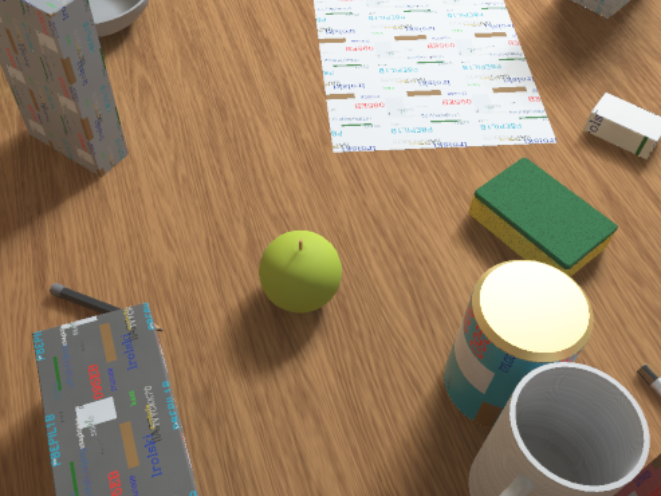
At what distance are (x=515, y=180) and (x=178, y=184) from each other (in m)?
0.291

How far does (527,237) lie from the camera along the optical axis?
0.587 metres

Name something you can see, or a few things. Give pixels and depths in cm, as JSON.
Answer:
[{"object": "box", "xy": [626, 125], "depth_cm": 67.3}, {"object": "mug", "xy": [565, 440], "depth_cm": 48.6}]

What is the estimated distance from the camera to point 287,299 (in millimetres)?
532

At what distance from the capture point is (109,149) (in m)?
0.630

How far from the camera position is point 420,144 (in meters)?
0.681

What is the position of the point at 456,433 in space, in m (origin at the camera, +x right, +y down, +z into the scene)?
(0.089, 0.131, 0.514)

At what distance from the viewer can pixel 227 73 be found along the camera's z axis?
0.730m

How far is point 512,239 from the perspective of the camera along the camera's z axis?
0.603 m

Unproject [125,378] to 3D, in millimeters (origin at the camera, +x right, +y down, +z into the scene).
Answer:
(-128, 82, 447)

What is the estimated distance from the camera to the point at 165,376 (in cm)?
45.0

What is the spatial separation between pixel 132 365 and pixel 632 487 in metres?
0.313

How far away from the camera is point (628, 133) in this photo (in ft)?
2.210
